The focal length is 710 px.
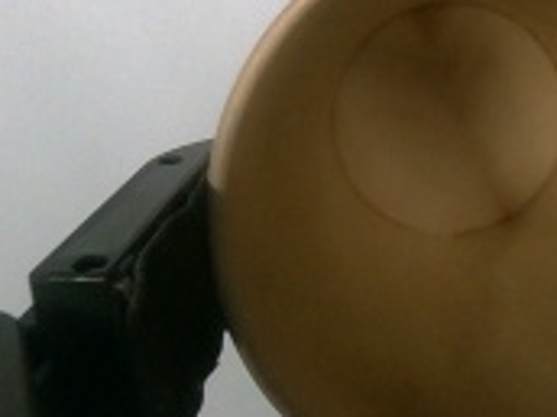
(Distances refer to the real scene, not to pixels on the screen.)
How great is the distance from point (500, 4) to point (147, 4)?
0.086 meters

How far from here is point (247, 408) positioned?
0.677ft

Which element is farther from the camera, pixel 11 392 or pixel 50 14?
pixel 50 14

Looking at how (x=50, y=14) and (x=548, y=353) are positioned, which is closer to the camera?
(x=548, y=353)

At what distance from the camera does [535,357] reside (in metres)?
0.110

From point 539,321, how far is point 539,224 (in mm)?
39

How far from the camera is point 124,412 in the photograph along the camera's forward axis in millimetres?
75

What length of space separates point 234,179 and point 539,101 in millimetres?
97

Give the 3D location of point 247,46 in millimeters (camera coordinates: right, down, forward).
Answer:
(-7, -40, 175)

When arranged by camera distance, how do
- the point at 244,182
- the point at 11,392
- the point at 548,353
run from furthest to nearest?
1. the point at 548,353
2. the point at 244,182
3. the point at 11,392

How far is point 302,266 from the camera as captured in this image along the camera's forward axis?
108 mm

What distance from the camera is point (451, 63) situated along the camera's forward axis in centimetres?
15.5

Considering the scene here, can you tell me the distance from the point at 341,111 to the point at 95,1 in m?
0.066

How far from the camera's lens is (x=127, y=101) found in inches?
7.25

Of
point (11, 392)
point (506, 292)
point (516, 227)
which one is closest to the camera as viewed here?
point (11, 392)

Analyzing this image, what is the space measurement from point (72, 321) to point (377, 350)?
2.00 inches

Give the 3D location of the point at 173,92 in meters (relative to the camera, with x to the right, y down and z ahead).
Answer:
(-0.025, -0.029, 0.181)

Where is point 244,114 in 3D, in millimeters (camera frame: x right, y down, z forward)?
(-3, -10, 79)

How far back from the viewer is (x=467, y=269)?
0.496 ft

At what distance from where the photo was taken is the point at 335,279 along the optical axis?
119 mm

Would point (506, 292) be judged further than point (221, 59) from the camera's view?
No

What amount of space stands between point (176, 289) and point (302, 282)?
0.027 metres

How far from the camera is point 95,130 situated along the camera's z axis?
18.8cm
